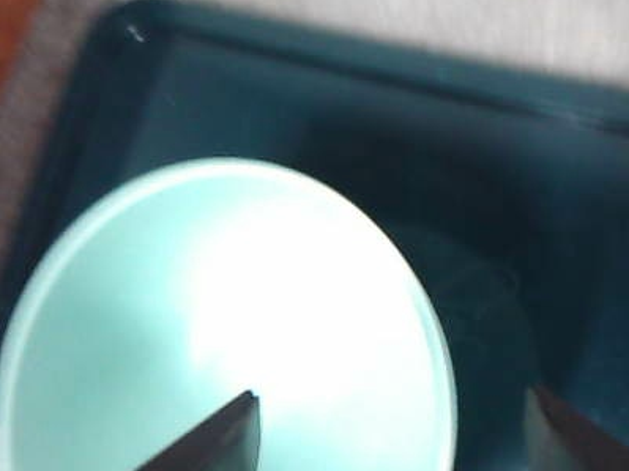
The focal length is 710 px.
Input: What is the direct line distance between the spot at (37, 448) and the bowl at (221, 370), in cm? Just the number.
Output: 5.5
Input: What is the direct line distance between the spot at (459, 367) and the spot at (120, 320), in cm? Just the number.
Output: 9.9
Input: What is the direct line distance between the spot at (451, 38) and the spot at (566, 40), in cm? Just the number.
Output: 3.5
